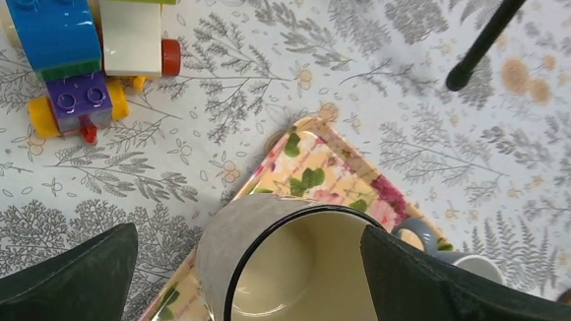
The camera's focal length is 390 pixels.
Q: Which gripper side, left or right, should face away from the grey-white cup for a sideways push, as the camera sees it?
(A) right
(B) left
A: B
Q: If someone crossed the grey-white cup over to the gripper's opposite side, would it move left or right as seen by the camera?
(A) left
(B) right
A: A
